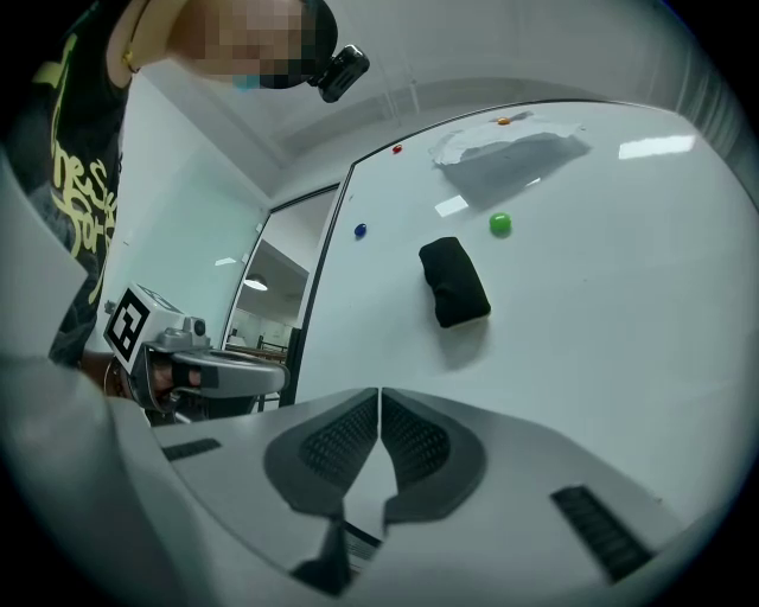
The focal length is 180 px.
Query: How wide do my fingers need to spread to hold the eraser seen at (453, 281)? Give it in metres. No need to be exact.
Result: My estimate is 0.05 metres.
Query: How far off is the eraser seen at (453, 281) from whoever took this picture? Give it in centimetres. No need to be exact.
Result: I'd say 18 centimetres.
